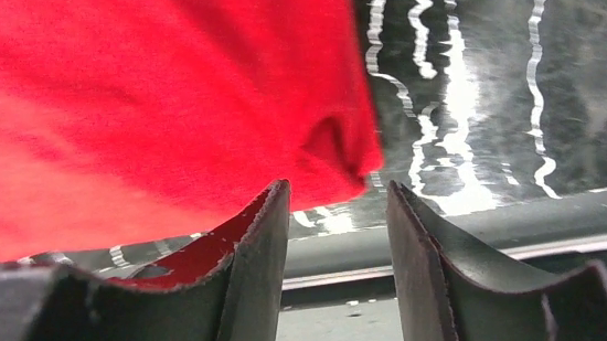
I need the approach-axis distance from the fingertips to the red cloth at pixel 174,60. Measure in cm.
2.8 centimeters

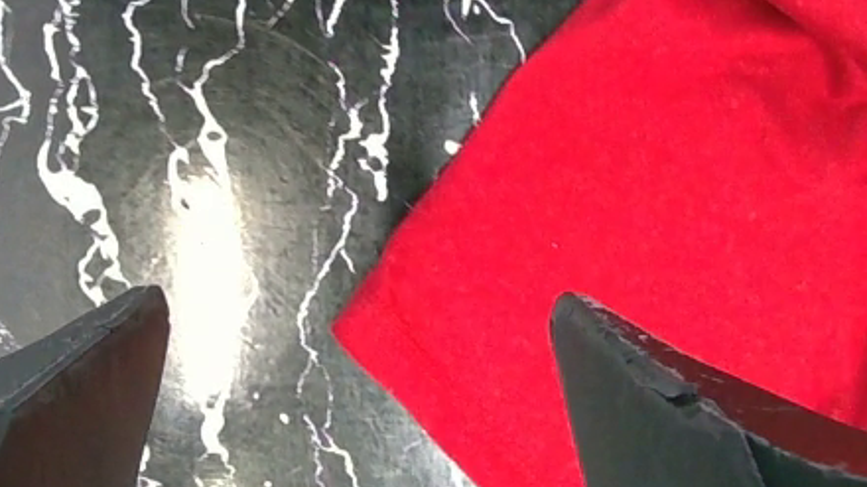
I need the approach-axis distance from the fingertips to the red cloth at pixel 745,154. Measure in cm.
13.1 centimeters

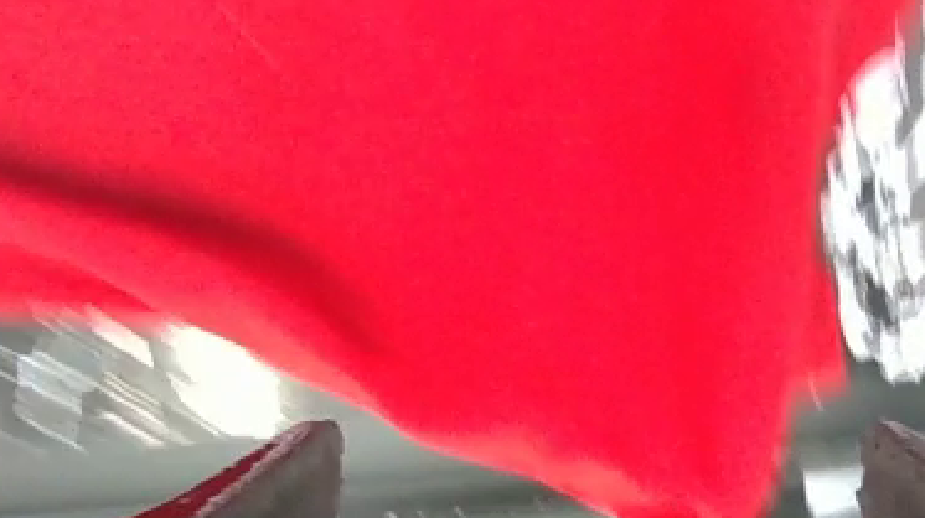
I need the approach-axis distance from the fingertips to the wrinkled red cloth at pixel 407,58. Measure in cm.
16.1 centimeters

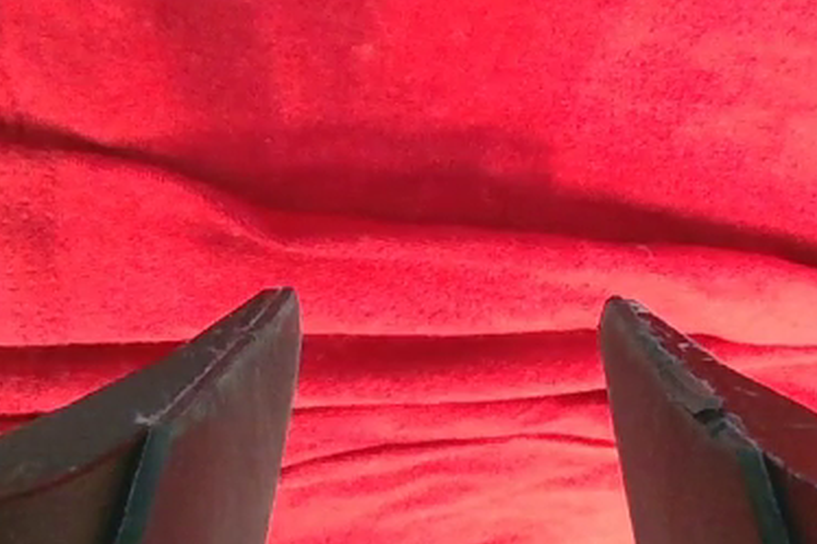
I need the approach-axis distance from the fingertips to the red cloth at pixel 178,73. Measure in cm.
2.9 centimeters

